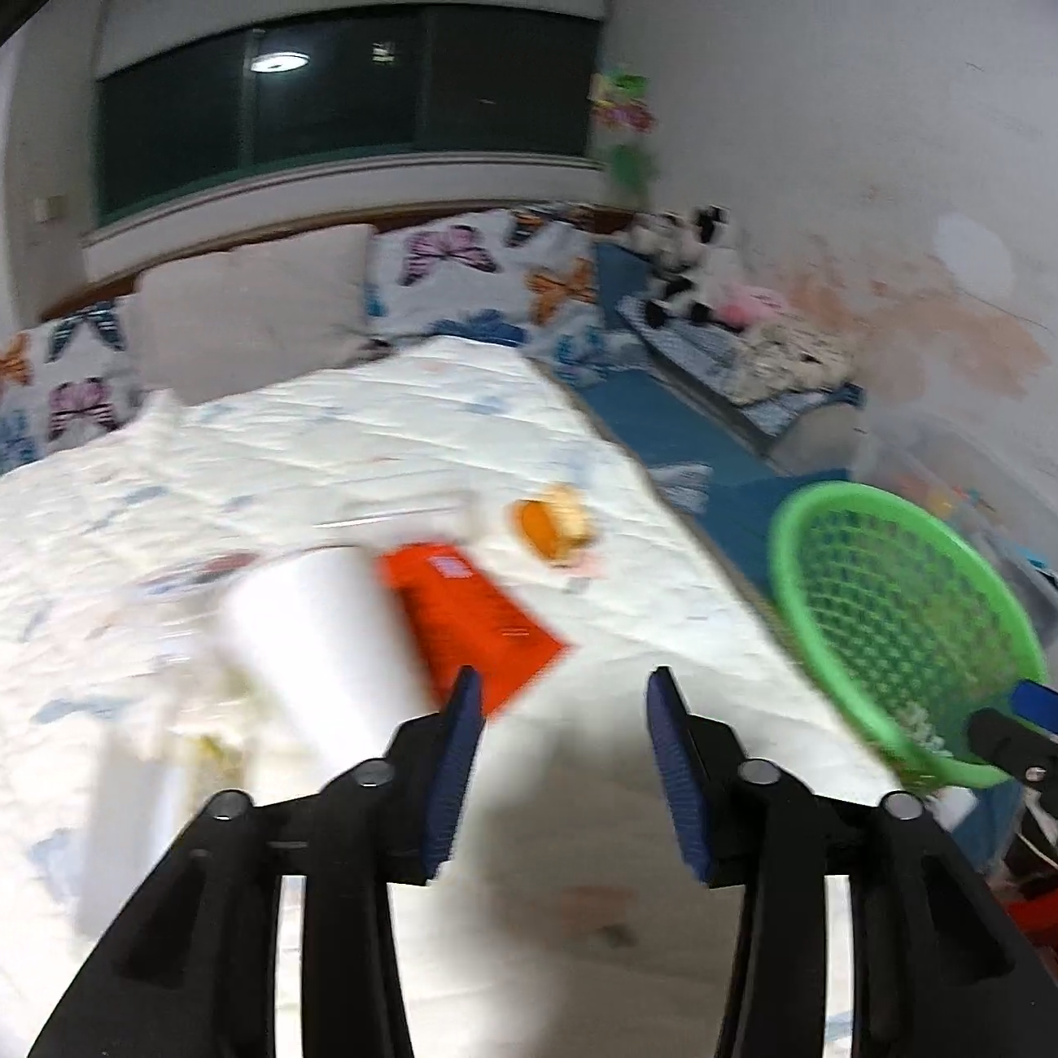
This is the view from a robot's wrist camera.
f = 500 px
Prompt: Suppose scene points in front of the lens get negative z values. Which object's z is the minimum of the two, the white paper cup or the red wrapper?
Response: the red wrapper

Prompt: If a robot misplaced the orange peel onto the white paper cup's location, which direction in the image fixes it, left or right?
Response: right

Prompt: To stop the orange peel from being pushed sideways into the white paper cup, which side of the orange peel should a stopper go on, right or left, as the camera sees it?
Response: left

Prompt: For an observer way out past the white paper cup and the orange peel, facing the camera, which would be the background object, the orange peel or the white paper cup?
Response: the white paper cup

